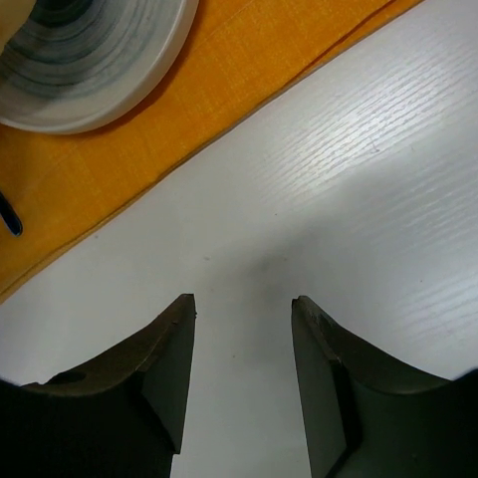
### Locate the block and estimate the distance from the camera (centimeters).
Block not found

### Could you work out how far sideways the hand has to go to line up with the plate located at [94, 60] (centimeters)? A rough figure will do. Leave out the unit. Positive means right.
-9

